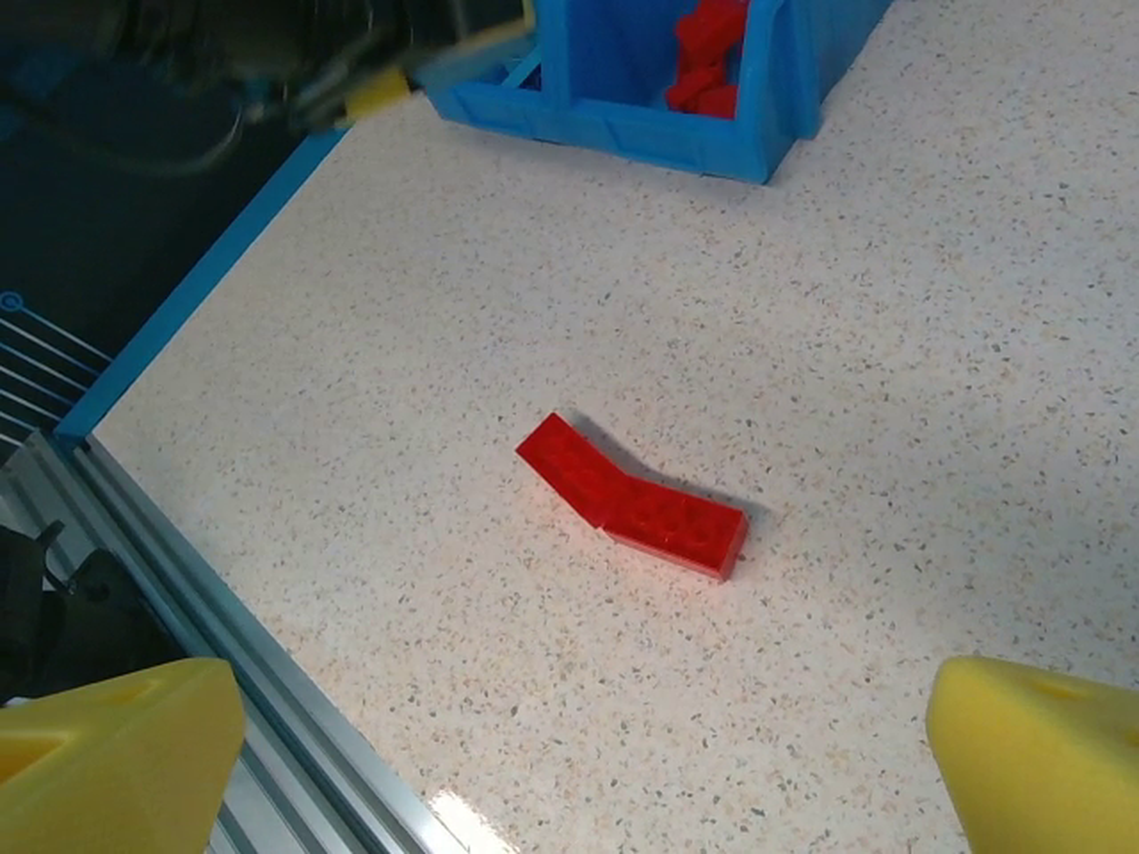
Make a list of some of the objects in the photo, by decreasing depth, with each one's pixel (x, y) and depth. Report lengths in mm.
blue plastic bin: [598, 77], 475 mm
red toy brick: [684, 96], 464 mm
red toy brick: [719, 102], 445 mm
red toy brick: [582, 475], 371 mm
red toy brick: [694, 532], 335 mm

